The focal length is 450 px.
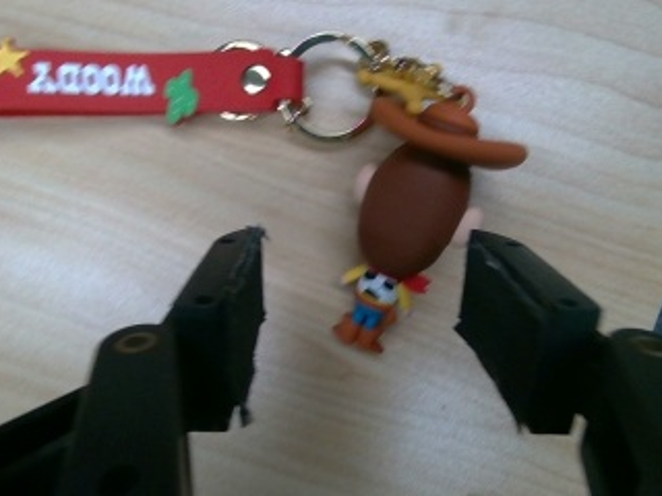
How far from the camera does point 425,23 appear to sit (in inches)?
5.23

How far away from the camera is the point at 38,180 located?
13.6 cm

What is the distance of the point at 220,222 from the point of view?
5.38 inches

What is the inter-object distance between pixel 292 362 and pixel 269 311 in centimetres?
1.8

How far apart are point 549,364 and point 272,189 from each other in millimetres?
90

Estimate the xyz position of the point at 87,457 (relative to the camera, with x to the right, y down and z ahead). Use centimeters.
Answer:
(-2.6, 2.3, 4.8)

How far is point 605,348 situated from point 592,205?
8.2 centimetres

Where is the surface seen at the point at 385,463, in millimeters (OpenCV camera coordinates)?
(17, 69, 143)

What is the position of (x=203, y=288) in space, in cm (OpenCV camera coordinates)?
(-2.2, 0.7, 7.7)

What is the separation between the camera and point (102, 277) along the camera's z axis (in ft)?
0.452

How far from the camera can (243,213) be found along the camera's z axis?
0.448 feet

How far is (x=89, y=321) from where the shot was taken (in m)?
0.139

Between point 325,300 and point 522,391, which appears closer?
point 522,391

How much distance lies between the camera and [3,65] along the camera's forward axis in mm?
119

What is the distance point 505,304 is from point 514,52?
88 millimetres

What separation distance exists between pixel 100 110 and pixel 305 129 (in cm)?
5.8

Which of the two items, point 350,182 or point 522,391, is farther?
point 350,182

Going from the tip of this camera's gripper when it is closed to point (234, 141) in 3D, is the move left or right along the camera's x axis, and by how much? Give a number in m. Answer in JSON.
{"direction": "left", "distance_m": 0.037}

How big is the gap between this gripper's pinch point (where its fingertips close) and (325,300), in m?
0.029

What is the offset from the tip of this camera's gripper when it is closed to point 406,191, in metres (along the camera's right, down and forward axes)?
(0.011, -0.021, 0.001)

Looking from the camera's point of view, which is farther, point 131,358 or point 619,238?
point 619,238

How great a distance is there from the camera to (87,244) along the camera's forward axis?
0.137 meters

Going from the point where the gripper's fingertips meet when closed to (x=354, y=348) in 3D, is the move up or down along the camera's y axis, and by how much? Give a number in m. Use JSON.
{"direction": "down", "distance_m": 0.025}

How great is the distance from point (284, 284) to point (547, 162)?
0.288 feet

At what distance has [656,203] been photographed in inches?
5.41
